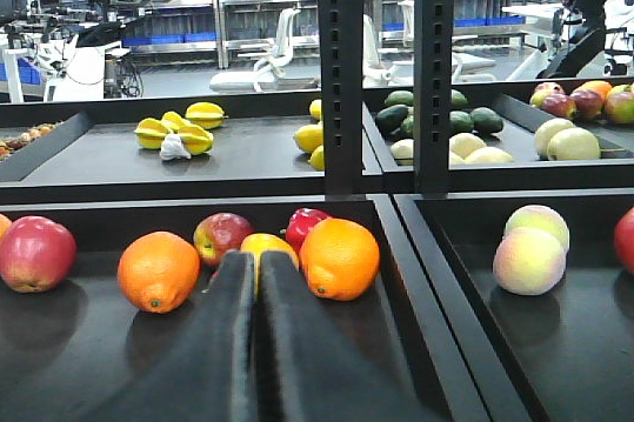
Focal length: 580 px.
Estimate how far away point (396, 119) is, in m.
1.307
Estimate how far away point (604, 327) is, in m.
0.603
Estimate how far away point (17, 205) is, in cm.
86.7
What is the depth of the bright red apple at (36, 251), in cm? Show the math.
Physical span ≈ 9.3 cm
Endpoints: (36, 216), (36, 292)
Span in pixels = 292 − 216 = 76 px
Depth = focal length × physical span / span in pixels = 580 × 9.3 / 76 = 71.0 cm
